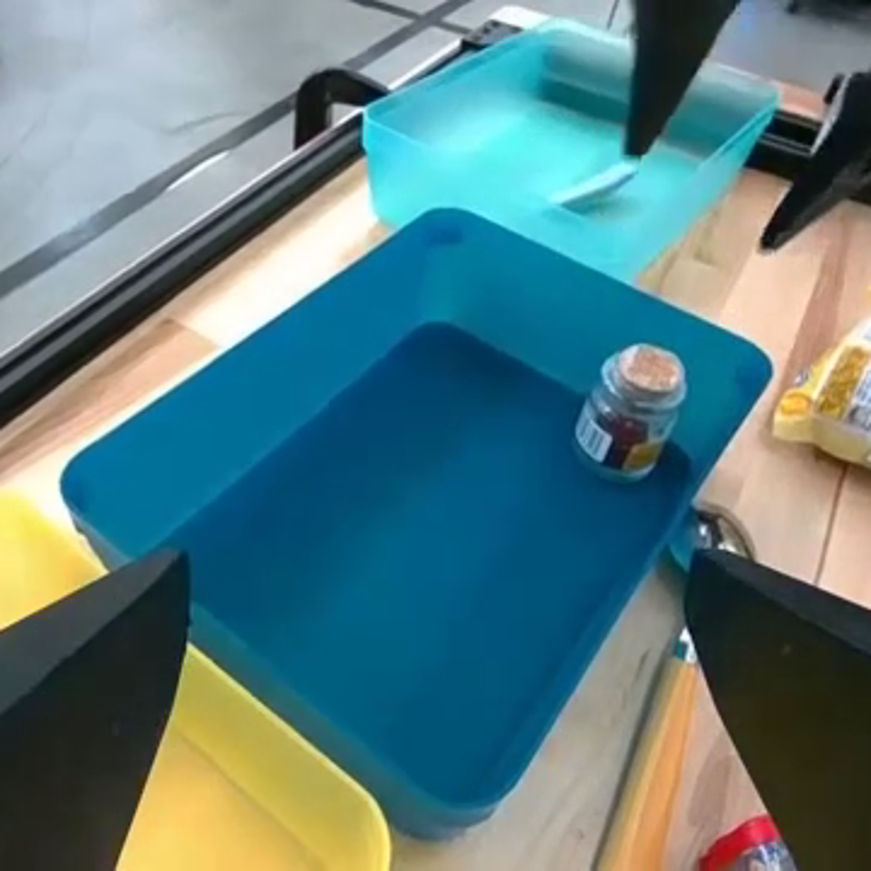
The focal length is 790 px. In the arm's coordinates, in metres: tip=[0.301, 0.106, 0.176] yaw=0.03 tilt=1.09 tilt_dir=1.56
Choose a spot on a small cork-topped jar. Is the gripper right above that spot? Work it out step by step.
Small cork-topped jar: pixel (632, 412)
Spot straight below the gripper: (387, 847)
Offset right in the picture ≈ 0.114 m
Offset up in the picture ≈ 0.185 m
Picture right, in the arm's axes = (cos(yaw), sin(yaw)) = (cos(0.03), sin(0.03)) = (1.000, 0.030)
Picture up, in the arm's axes = (-sin(yaw), cos(yaw)) = (-0.030, 1.000)
Move = offset right × picture right + offset up × picture up = 0.114 × (1.000, 0.030) + 0.185 × (-0.030, 1.000) = (0.108, 0.188) m
Goal = tip + move = (0.301, 0.106) + (0.108, 0.188) = (0.409, 0.294) m
Length of the move = √(0.108² + 0.188²) = 0.217 m
Lined up (within 0.02 m)? 0.217 ≥ 0.02, so no
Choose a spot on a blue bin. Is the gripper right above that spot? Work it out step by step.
Blue bin: pixel (393, 521)
Spot straight below the gripper: (387, 847)
Offset right in the picture ≈ 0.010 m
Offset up in the picture ≈ 0.155 m
Picture right, in the arm's axes = (cos(yaw), sin(yaw)) = (cos(0.03), sin(0.03)) = (1.000, 0.030)
Picture up, in the arm's axes = (-sin(yaw), cos(yaw)) = (-0.030, 1.000)
Move = offset right × picture right + offset up × picture up = 0.010 × (1.000, 0.030) + 0.155 × (-0.030, 1.000) = (0.005, 0.155) m
Goal = tip + move = (0.301, 0.106) + (0.005, 0.155) = (0.306, 0.261) m
Length of the move = √(0.005² + 0.155²) = 0.155 m
Lined up (within 0.02 m)? 0.155 ≥ 0.02, so no
